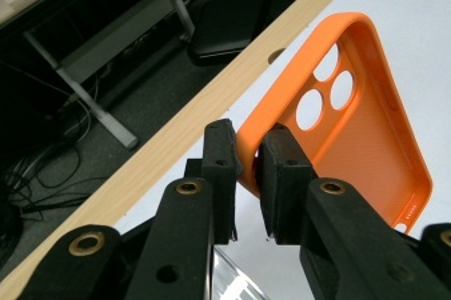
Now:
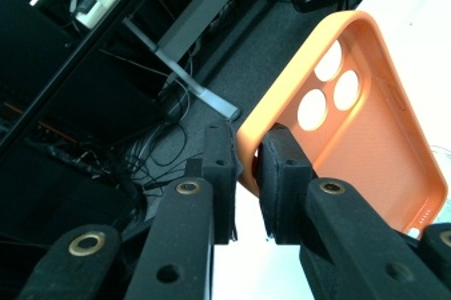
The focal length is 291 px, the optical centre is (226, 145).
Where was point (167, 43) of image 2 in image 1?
[72, 63]
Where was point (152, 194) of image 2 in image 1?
[31, 218]
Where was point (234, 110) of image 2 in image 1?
[132, 139]
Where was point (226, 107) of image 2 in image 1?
[125, 135]
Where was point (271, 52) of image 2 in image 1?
[176, 90]
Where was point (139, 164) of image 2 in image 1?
[21, 184]
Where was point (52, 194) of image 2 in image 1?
out of view
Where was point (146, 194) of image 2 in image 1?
[23, 217]
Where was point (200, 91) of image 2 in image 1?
[102, 115]
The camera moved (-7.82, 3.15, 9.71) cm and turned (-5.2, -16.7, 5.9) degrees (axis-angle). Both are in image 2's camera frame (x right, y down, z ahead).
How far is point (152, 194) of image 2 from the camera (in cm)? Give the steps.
Match in image 1: (31, 218)
Lens distortion: small
Corrected for the turn = (31, 218) rotated by (5.2, 16.7, -5.9) degrees = (144, 196)
Shift in x = 144 − 152 = -8 px, too small to triangulate
Estimated depth ≈ 154.8 cm
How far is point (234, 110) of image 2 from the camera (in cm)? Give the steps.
Match in image 1: (132, 139)
Lens distortion: small
Corrected for the turn = (132, 139) rotated by (5.2, 16.7, -5.9) degrees = (218, 118)
Shift in x = 218 − 234 = -16 px
Pixels from centre = 218 − 226 = -8 px
Depth = (focal length × move right − pixels from centre × move ahead) ÷ shift = (291 × (-7.82) − (-8) × 9.71) ÷ (-16) = (-2275.62 − (-77.68)) ÷ (-16) = -2197.94 ÷ (-16) = 137.4 cm
